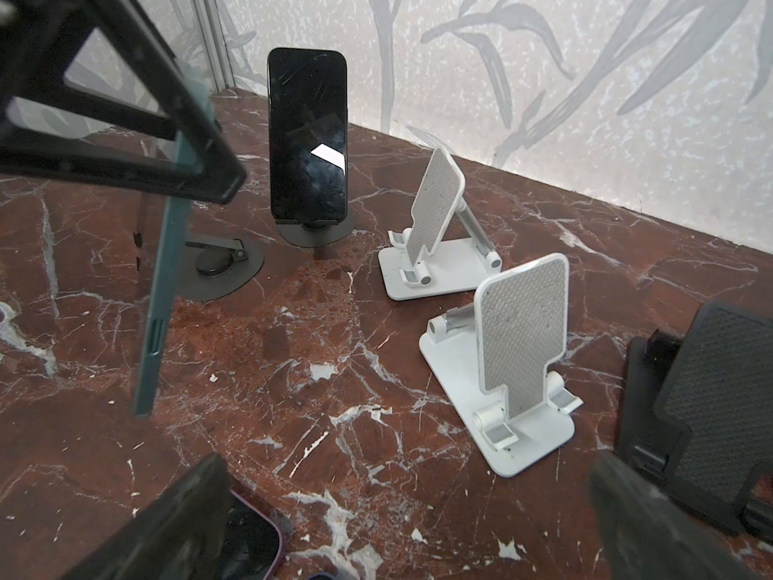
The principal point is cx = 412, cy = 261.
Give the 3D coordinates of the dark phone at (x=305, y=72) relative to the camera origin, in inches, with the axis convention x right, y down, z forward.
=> (-3.6, -6.4, 13.1)
